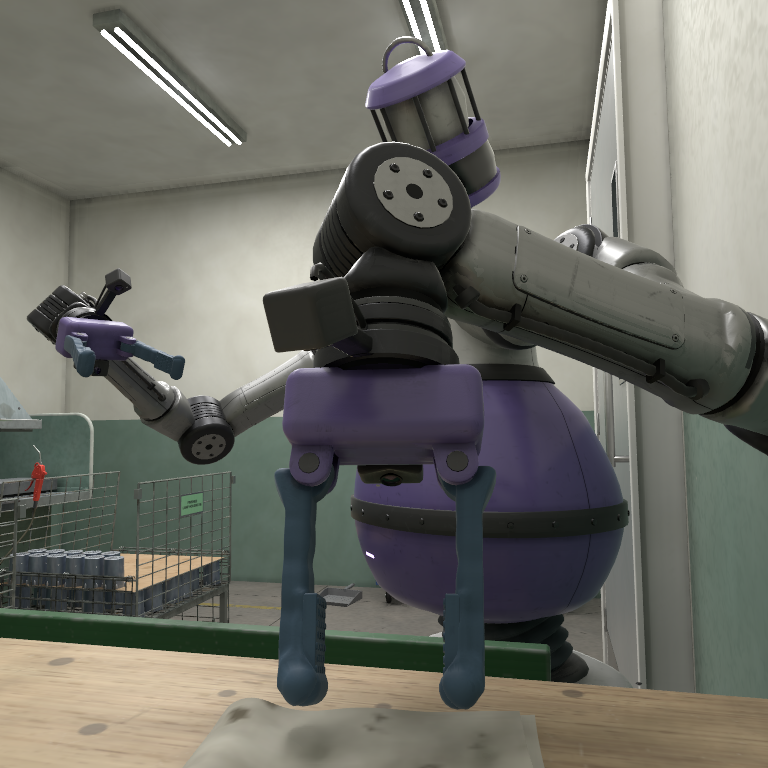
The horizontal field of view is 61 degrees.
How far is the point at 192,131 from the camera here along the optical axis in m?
4.039

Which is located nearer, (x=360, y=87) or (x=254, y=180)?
(x=360, y=87)

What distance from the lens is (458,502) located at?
274mm

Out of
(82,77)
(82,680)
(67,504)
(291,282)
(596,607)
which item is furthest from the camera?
(67,504)

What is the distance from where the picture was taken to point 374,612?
3744 mm

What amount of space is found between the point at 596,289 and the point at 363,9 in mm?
3021

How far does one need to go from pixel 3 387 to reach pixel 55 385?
1962 millimetres

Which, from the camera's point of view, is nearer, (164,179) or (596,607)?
(596,607)

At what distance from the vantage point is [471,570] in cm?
26.1

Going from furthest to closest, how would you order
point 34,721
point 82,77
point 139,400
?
point 82,77, point 139,400, point 34,721

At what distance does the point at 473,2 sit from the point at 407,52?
462 mm

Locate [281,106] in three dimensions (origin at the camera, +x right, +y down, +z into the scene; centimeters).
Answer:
(-58.8, -159.2, 374.5)

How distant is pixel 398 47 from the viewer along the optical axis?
3187 millimetres

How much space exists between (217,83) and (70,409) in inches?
111.47

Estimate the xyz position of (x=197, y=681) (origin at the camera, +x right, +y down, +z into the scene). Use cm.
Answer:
(-9.2, 14.6, 32.1)

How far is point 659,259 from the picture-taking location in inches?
25.63

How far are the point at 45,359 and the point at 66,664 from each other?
512.3cm

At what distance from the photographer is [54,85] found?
11.459 ft

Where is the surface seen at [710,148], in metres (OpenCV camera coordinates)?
(0.596, -0.430, 1.193)

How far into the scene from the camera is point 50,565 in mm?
2747

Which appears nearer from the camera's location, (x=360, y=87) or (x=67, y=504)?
(x=360, y=87)

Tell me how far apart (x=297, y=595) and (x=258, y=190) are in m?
4.837

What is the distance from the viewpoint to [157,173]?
4.677 meters
